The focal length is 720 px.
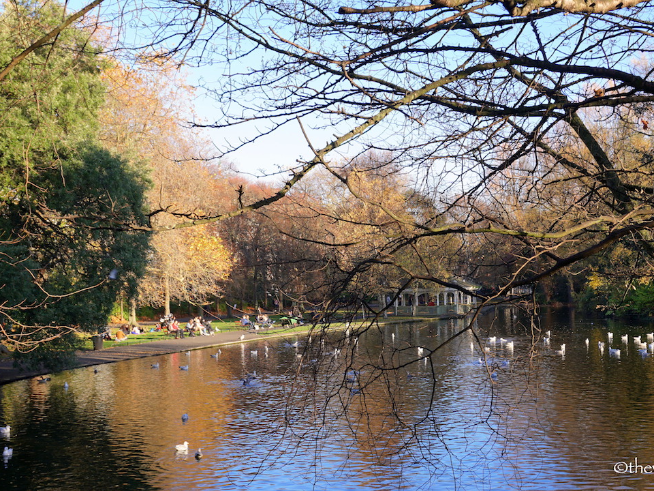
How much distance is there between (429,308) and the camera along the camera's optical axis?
170 feet

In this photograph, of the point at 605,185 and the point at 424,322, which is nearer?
the point at 605,185

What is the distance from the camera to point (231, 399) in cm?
1899

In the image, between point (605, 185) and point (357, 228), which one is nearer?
point (605, 185)

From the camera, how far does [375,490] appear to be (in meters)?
11.1

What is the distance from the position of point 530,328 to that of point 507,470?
7.61 m

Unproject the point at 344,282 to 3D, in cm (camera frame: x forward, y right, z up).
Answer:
(461, 11, -24)

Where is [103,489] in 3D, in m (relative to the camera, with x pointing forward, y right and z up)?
(11.55, -3.57, -3.89)

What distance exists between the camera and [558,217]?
626cm

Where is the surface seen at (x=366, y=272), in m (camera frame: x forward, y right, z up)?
(5.41, 0.30, -0.20)

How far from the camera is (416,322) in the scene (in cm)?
4328

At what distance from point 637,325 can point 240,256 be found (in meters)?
28.9

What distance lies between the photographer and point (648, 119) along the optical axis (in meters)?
9.04

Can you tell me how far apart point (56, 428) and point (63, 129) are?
9785 millimetres

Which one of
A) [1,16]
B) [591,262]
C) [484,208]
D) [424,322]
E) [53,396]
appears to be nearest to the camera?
[484,208]

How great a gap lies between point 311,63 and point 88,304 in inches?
704

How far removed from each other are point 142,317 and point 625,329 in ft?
115

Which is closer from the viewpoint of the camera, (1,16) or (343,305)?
(343,305)

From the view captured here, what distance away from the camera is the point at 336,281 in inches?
186

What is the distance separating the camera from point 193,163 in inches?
1499

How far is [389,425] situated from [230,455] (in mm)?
3585

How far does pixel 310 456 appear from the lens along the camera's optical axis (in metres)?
13.6

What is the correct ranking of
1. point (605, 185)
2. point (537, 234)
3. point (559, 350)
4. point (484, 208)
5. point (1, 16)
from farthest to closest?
point (559, 350) → point (1, 16) → point (484, 208) → point (605, 185) → point (537, 234)
